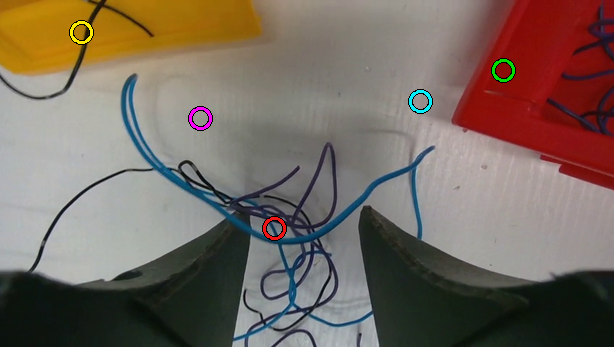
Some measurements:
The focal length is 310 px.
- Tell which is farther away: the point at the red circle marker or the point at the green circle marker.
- The point at the red circle marker
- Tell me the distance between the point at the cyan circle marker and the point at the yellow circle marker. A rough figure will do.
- 16 centimeters
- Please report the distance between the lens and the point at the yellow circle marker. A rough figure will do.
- 13 centimeters
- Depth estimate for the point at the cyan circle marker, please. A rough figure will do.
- 16 centimeters
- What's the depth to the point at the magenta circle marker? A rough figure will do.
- 17 centimeters
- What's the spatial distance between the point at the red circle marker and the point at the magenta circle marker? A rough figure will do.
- 7 centimeters
